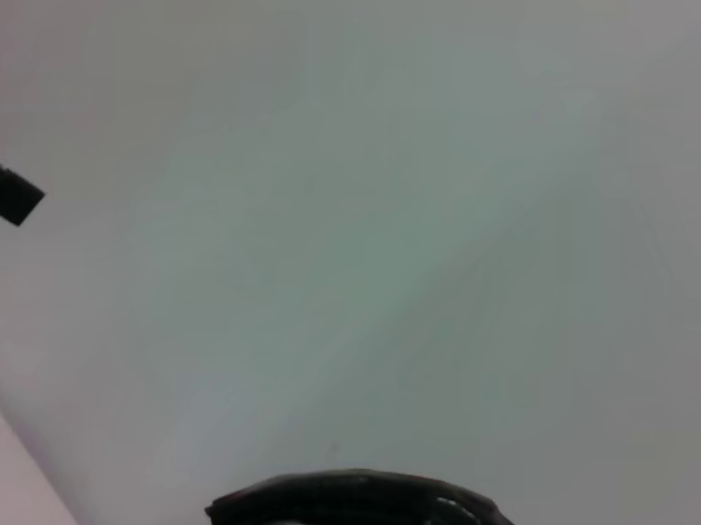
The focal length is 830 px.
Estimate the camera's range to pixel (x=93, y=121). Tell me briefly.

Somewhere near 62.6 cm.

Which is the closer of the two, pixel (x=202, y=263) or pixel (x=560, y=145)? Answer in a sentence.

The closer one is pixel (x=560, y=145).

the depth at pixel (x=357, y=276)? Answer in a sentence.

The depth is 52.0 cm.

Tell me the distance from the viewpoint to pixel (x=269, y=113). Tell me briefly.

Estimated at 57.3 cm.

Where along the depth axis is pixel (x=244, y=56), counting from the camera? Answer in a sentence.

The depth is 58.8 cm.

